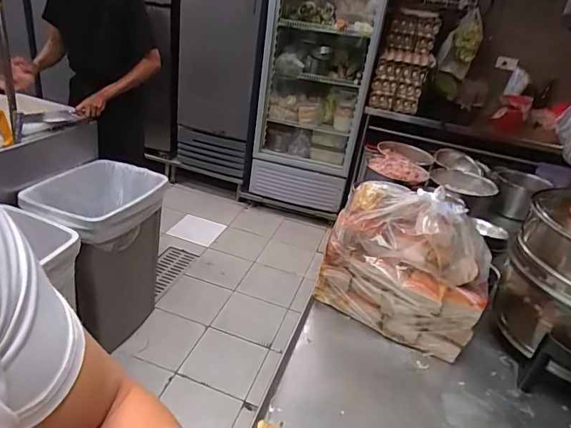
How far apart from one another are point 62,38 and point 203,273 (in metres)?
1.36

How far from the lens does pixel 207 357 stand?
6.244 feet

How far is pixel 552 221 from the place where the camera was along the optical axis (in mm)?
826

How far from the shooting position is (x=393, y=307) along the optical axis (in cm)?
83.3

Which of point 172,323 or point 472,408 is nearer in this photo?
point 472,408

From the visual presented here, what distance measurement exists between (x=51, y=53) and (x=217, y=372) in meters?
1.55

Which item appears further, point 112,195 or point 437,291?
point 112,195

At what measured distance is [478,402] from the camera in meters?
0.76

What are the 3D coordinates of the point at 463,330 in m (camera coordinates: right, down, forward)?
(0.321, 0.210, 0.791)

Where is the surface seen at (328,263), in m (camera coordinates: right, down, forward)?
(0.088, 0.102, 0.886)

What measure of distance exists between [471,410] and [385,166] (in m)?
0.83

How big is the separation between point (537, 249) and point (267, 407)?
59.7 cm

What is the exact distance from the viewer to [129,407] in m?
0.33

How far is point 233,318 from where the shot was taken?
212.5 cm

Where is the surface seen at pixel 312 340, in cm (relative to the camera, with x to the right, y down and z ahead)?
(5.1, 24.7, 83.1)

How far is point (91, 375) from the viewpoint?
31.8cm

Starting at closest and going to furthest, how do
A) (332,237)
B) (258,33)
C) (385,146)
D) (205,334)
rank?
1. (332,237)
2. (385,146)
3. (205,334)
4. (258,33)

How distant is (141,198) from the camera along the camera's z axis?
5.737 feet

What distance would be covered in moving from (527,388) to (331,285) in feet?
1.31

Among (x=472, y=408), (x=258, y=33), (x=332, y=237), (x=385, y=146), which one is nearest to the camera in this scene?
(x=472, y=408)

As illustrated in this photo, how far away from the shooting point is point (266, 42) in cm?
224.2

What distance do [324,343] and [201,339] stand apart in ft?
4.20

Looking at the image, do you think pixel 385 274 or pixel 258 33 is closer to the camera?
pixel 385 274
